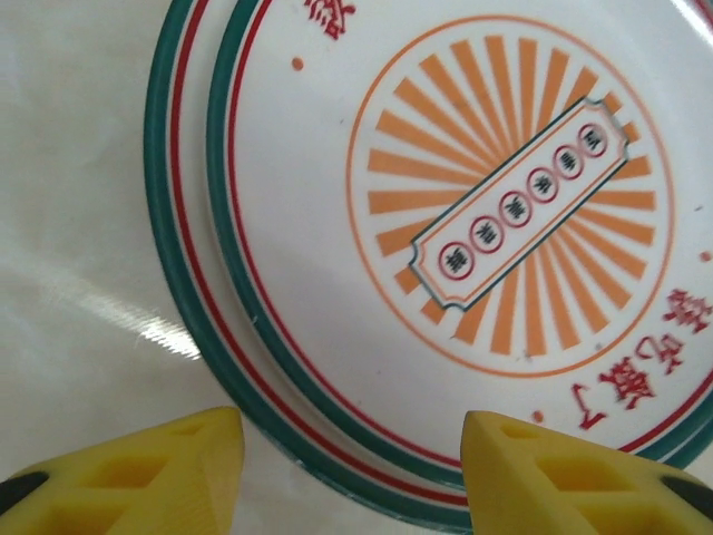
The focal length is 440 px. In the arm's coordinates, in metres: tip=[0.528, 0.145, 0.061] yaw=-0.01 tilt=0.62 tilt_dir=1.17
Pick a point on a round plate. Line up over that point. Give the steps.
Round plate: pixel (461, 195)
Where the gripper would land: (335, 415)
Error right in the picture ≈ 0.038 m
Error up in the picture ≈ 0.060 m
Picture right, in the arm's axes = (cos(yaw), sin(yaw)) = (cos(-0.01), sin(-0.01)) = (1.000, -0.010)
Picture up, in the arm's axes = (-sin(yaw), cos(yaw)) = (0.010, 1.000)
Move = error right · picture right + error up · picture up = 0.038 · (1.000, -0.010) + 0.060 · (0.010, 1.000) = (0.039, 0.060) m
New position = tip + move = (0.528, 0.145) + (0.039, 0.060) = (0.567, 0.205) m
Distance to move = √(0.039² + 0.060²) = 0.072 m
Already lined up (within 0.02 m)? 0.072 ≥ 0.02, so no
